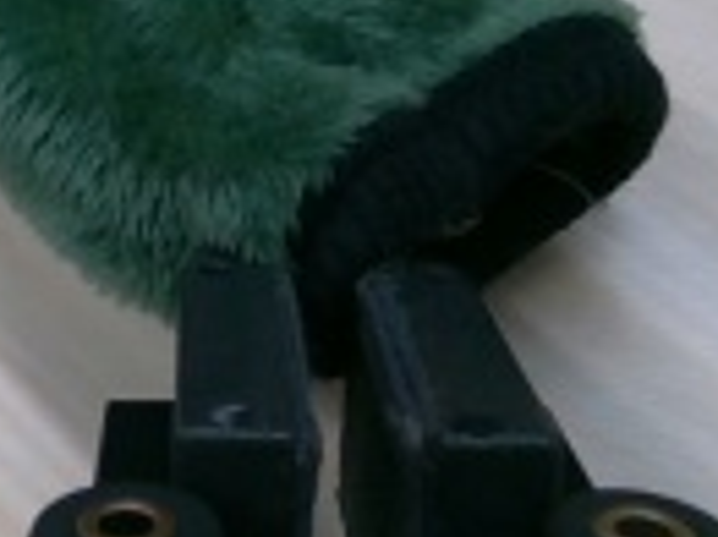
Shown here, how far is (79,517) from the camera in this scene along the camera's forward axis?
0.069 metres

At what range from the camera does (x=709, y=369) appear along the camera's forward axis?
13.1cm

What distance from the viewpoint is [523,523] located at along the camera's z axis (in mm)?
74

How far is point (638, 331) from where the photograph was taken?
13.3 cm

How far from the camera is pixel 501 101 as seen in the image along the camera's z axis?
0.327ft

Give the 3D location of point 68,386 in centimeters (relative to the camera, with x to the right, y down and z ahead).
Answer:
(-3.3, 1.3, 13.3)

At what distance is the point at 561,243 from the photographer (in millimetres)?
138

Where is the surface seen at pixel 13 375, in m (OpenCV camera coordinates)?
(-0.040, 0.012, 0.134)

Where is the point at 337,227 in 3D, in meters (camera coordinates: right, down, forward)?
(-0.002, -0.003, 0.096)

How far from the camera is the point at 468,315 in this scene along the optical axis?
8.9 cm

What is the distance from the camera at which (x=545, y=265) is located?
0.446ft

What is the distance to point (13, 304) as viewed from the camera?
0.138 metres
